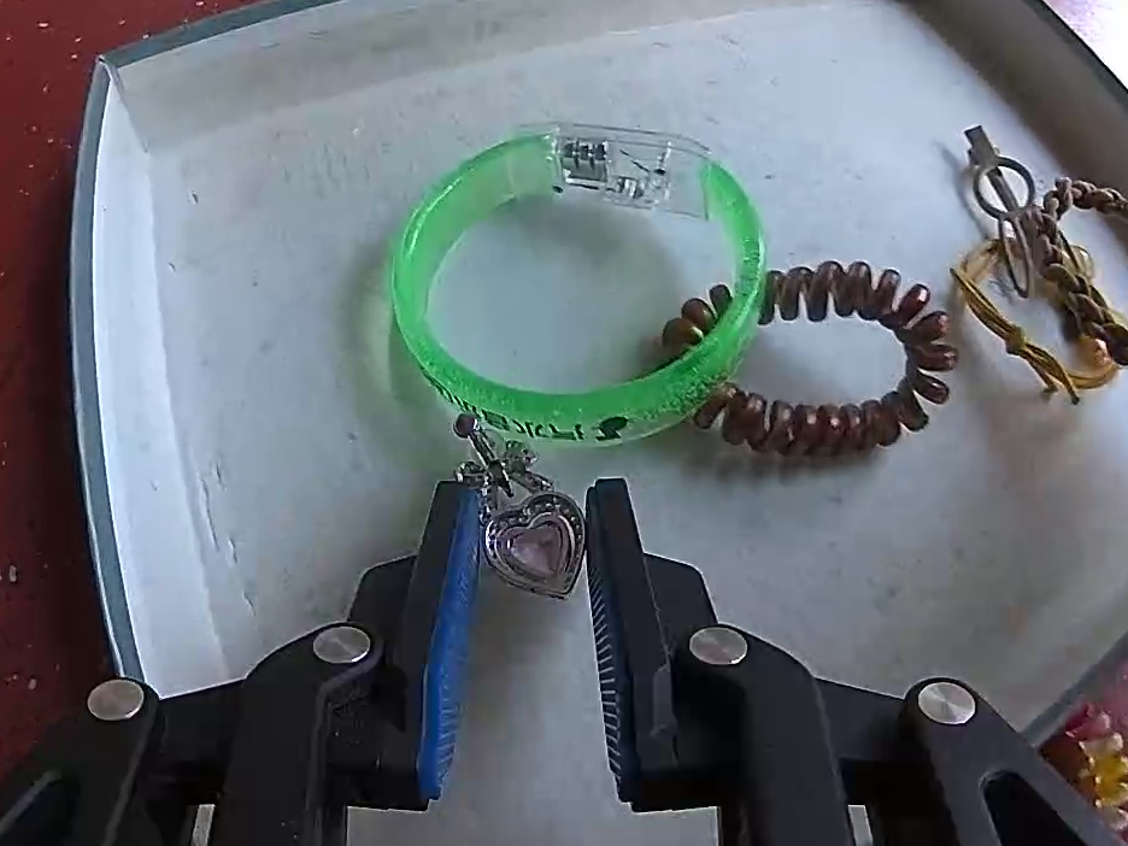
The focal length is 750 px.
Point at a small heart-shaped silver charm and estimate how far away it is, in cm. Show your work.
Location: (535, 545)
Endpoints: (533, 494), (533, 592)
Apparent size = 592 - 494 = 98 px
Actual size ≈ 1.8 cm
Distance = focal length · actual size / apparent size = 750 · 1.8 / 98 = 13.8 cm
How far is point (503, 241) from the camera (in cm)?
17.2
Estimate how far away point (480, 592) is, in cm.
13.1
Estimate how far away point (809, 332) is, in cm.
16.2
